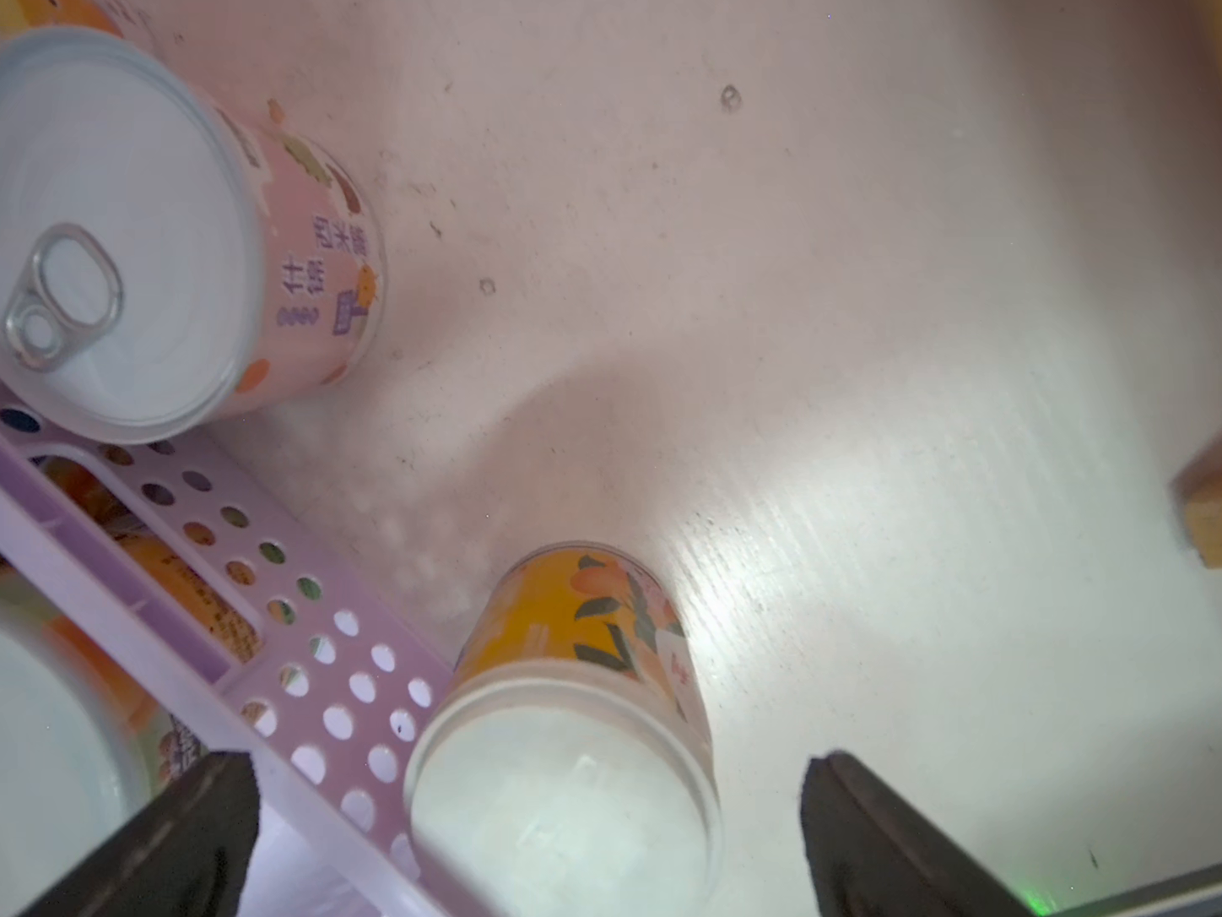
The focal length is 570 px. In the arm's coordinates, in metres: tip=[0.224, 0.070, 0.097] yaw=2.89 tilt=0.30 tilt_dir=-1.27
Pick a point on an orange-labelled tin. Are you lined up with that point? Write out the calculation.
Orange-labelled tin: at (572, 748)
Where the gripper would land: (556, 726)
Error right in the picture ~ 0.003 m
Error up in the picture ~ -0.004 m
Picture right, in the arm's axes = (cos(yaw), sin(yaw)) = (cos(2.89), sin(2.89)) = (-0.969, 0.249)
Picture up, in the arm's axes = (-sin(yaw), cos(yaw)) = (-0.249, -0.969)
Move = error right * picture right + error up * picture up = 0.003 * (-0.969, 0.249) + (-0.004) * (-0.249, -0.969) = (-0.002, 0.005) m
New position = tip + move = (0.224, 0.070) + (-0.002, 0.005) = (0.222, 0.075) m
Length of the move = sqrt((-0.002)**2 + 0.005**2) = 0.005 m
Lined up (within 0.02 m)? 0.005 < 0.02, so yes
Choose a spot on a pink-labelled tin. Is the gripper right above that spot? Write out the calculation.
Pink-labelled tin: at (107, 238)
Where the gripper would land: (556, 726)
Error right in the picture ~ -0.098 m
Error up in the picture ~ 0.087 m
Picture right, in the arm's axes = (cos(yaw), sin(yaw)) = (cos(2.89), sin(2.89)) = (-0.969, 0.249)
Picture up, in the arm's axes = (-sin(yaw), cos(yaw)) = (-0.249, -0.969)
Move = error right * picture right + error up * picture up = -0.098 * (-0.969, 0.249) + 0.087 * (-0.249, -0.969) = (0.073, -0.109) m
New position = tip + move = (0.224, 0.070) + (0.073, -0.109) = (0.297, -0.039) m
Length of the move = sqrt(0.073**2 + (-0.109)**2) = 0.131 m
Lined up (within 0.02 m)? 0.131 >= 0.02, so no
